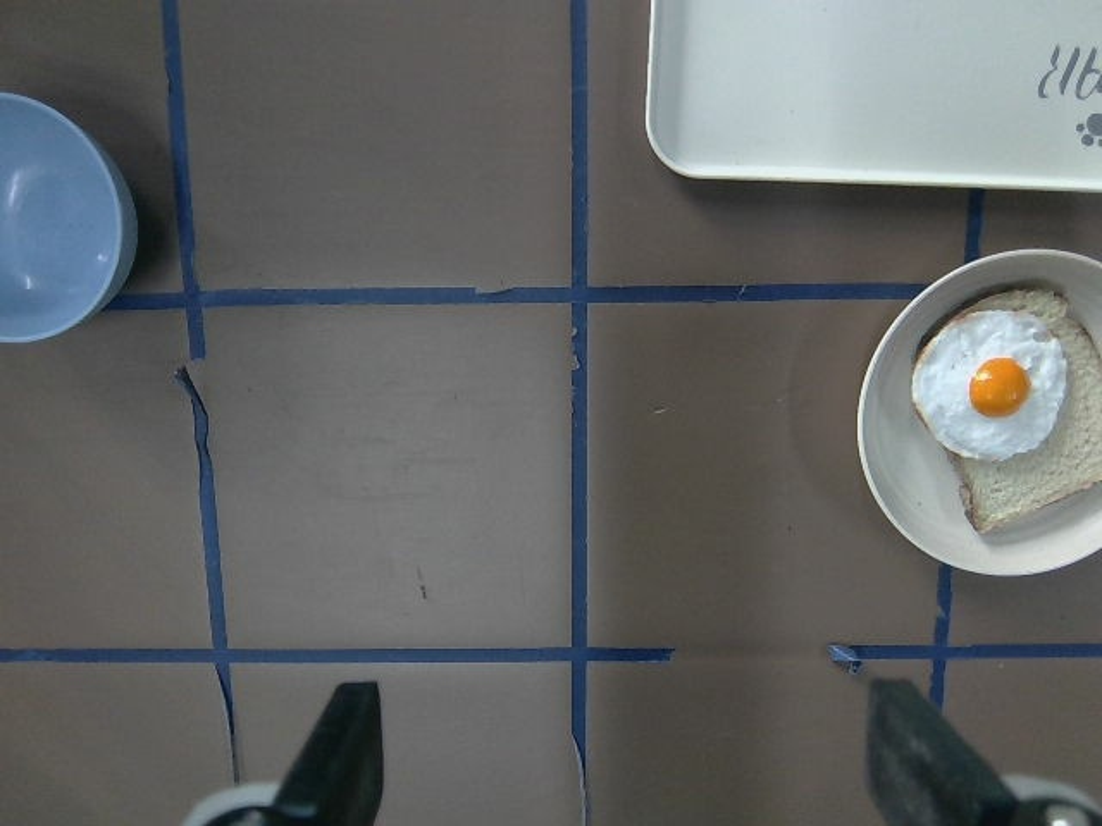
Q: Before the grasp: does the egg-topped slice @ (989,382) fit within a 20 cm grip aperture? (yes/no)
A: yes
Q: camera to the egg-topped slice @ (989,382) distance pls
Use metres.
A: 0.468
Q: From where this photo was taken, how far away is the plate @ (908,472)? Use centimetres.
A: 50.4
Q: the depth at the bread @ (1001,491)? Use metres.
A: 0.494
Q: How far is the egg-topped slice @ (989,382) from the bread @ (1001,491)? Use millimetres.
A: 75
